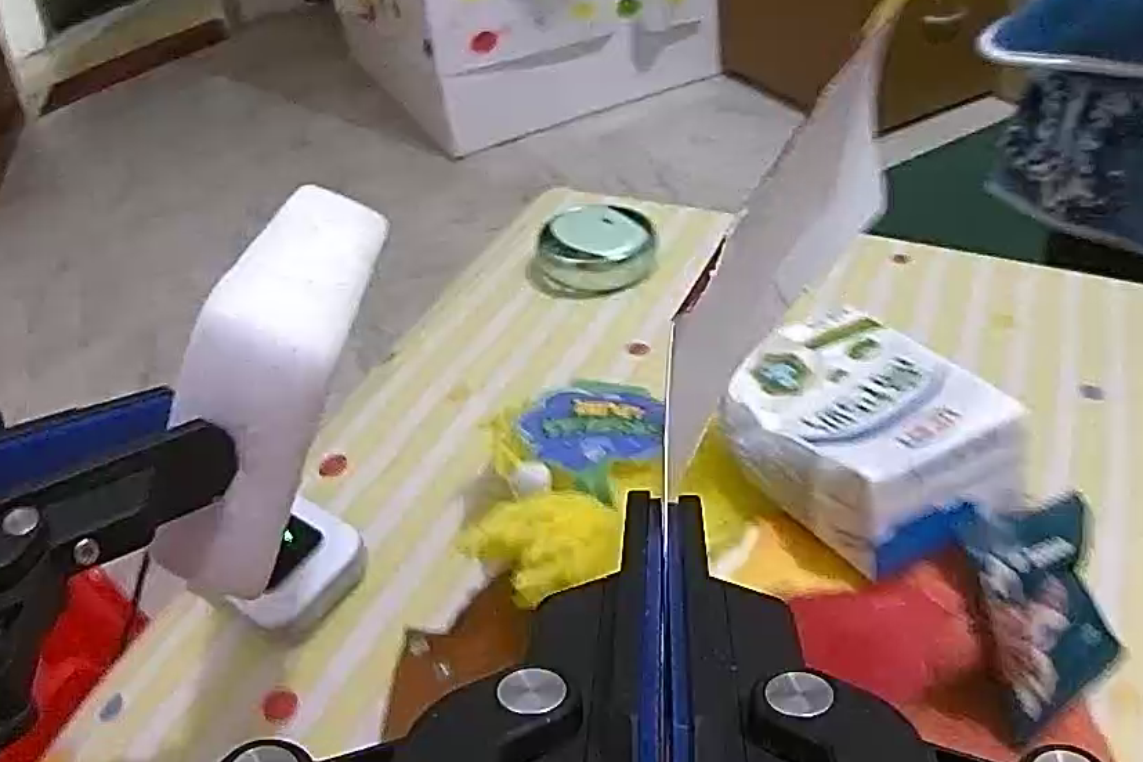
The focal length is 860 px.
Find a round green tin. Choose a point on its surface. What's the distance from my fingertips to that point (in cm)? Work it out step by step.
Where the fingertips would meet: at (668, 550), depth ≈ 12.9 cm
Round green tin: at (593, 253), depth ≈ 47.1 cm
Ahead = object depth − fingertip depth = 47.1 − 12.9 = 34.2 cm
Right of the fingertips ≈ -3.9 cm
Down from the fingertips ≈ -7.0 cm
Straight-line distance = √(ahead² + right² + down²) = √(34.2² + (-3.9)² + (-7.0)²) = 35.1 cm
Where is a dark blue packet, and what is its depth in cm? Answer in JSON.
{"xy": [1038, 618], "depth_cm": 24.6}
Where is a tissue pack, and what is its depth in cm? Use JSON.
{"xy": [874, 439], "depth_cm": 25.5}
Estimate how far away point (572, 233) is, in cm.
48.5
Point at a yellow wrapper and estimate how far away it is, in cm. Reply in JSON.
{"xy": [556, 523], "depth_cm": 25.0}
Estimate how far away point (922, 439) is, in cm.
24.7
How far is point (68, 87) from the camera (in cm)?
248.4
